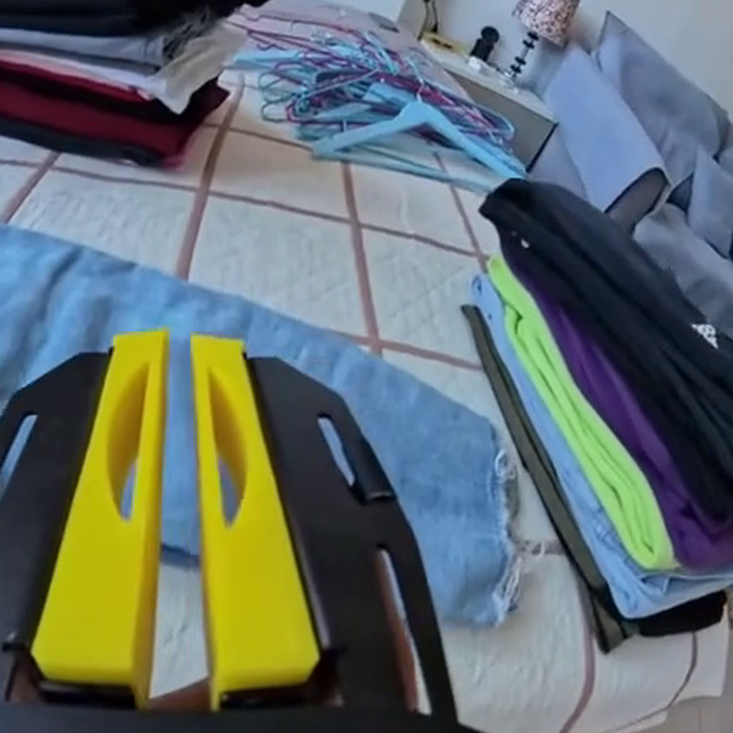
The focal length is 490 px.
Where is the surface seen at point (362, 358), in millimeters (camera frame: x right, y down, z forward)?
(-3, -7, 429)

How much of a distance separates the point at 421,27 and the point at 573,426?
2160 millimetres

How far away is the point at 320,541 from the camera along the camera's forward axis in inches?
2.98

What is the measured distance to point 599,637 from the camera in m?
0.381

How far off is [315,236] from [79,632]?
1.771 ft

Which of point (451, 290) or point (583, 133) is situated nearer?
point (451, 290)

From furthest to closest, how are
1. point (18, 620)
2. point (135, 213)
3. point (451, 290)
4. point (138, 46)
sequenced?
point (451, 290)
point (135, 213)
point (138, 46)
point (18, 620)

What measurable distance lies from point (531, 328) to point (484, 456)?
154 mm

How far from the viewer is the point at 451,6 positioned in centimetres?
194.1

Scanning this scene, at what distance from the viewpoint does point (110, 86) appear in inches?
16.91

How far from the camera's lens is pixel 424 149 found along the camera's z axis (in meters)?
0.876

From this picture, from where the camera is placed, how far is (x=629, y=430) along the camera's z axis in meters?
0.390

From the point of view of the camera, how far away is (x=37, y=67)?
1.316 ft

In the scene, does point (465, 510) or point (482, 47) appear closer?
point (465, 510)

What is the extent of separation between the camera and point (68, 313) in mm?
339

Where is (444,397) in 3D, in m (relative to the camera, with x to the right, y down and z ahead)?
(0.071, 0.027, 0.455)

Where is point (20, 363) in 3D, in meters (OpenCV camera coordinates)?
(-0.245, -0.006, 0.289)

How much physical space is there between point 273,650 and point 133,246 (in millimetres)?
456

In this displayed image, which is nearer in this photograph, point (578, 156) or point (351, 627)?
point (351, 627)

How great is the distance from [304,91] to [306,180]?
0.895 ft

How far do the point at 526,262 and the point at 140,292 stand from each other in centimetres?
37.1

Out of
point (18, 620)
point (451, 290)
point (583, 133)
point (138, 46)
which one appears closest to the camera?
point (18, 620)

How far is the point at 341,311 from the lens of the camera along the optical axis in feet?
1.612
